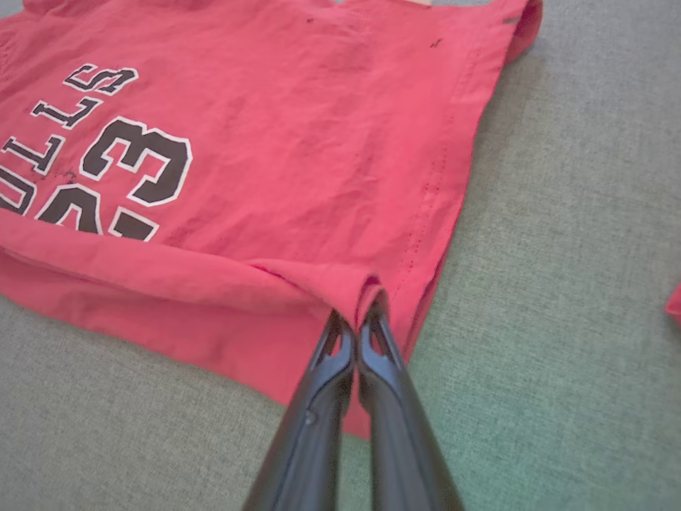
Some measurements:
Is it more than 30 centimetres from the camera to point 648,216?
no

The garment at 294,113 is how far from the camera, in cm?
18.5 centimetres

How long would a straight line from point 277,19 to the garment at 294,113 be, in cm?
7.0 centimetres

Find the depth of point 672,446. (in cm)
10.9 centimetres

